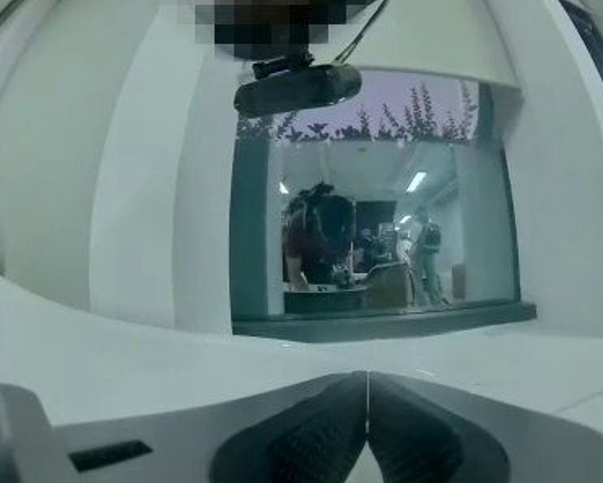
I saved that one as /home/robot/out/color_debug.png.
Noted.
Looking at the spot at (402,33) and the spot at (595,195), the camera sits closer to the spot at (595,195).
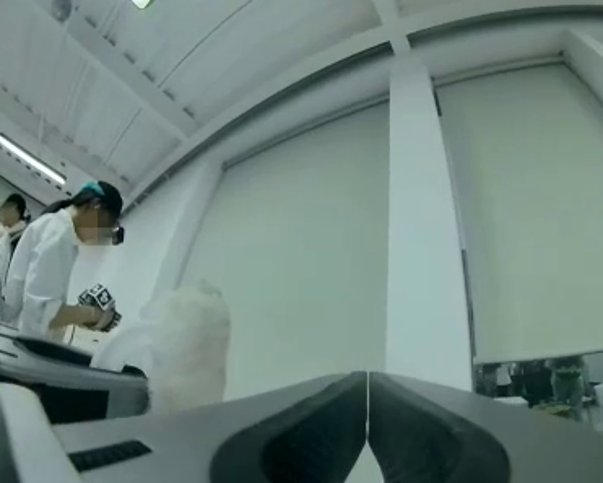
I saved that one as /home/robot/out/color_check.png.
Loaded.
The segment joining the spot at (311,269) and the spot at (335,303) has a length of 8.2 in.
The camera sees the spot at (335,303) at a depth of 36.7 in.
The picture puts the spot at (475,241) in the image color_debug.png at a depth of 29.6 in.
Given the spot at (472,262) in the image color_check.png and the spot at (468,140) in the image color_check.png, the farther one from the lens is the spot at (468,140) in the image color_check.png.
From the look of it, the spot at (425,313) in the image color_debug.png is 22.5 in from the camera.
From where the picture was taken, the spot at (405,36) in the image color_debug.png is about 21.2 in away.
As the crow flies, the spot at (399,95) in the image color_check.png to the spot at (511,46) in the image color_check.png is 29.2 in.
